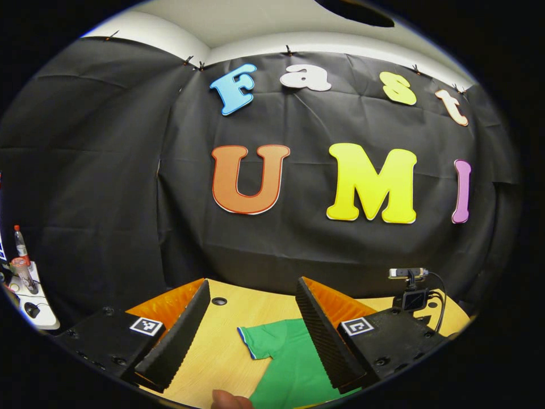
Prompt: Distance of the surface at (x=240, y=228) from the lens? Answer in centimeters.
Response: 64.1 cm

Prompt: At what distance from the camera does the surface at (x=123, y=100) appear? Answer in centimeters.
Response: 45.4 cm

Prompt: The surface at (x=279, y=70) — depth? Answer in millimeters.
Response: 700 mm

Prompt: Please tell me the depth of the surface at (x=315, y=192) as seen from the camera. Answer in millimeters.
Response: 604 mm

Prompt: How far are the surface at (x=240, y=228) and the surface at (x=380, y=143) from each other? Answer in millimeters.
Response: 628 mm

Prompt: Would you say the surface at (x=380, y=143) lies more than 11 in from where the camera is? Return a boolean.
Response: true

